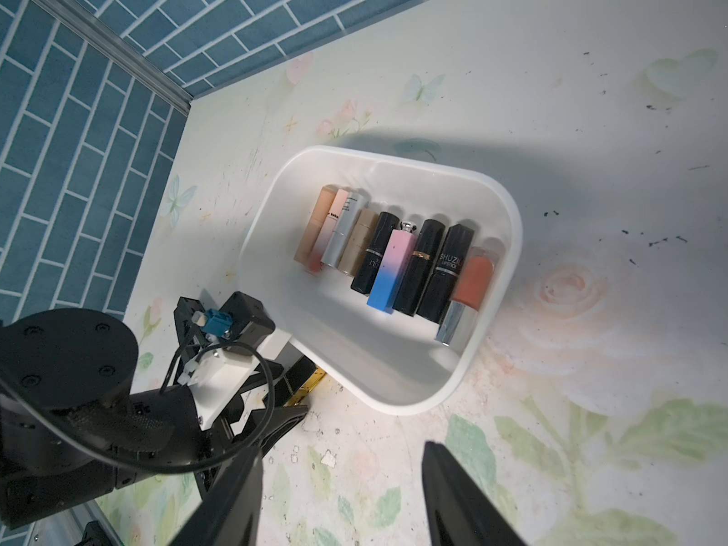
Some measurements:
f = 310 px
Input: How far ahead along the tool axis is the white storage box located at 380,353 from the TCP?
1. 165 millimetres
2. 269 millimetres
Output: 1
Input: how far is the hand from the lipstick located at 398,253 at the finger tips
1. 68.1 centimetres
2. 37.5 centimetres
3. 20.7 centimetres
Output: 3
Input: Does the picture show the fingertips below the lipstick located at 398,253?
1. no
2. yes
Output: 2
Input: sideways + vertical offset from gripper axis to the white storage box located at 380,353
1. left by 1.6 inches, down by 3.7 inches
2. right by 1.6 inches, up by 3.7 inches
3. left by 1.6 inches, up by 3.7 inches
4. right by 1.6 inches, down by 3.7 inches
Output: 4
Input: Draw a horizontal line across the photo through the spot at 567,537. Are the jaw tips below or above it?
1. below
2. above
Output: 2
